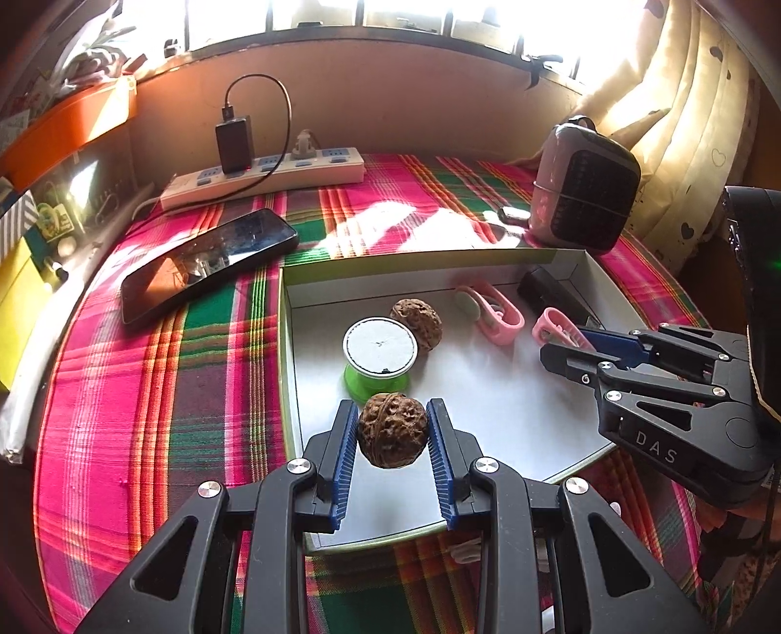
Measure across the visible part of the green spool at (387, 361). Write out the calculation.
Actual size ≈ 3.1 cm
Endpoints: (346, 361), (415, 361)
Size in pixels = 415 - 346 = 69 px
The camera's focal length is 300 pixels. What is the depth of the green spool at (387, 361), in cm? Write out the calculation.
Distance from the camera = focal length × actual size / size in pixels = 300 × 3.1 / 69 = 13.5 cm
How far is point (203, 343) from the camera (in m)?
0.166
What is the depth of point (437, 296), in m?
0.204
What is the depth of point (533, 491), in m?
0.069
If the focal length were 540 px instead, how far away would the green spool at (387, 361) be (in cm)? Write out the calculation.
Distance from the camera = focal length × actual size / size in pixels = 540 × 3.1 / 69 = 24.3 cm
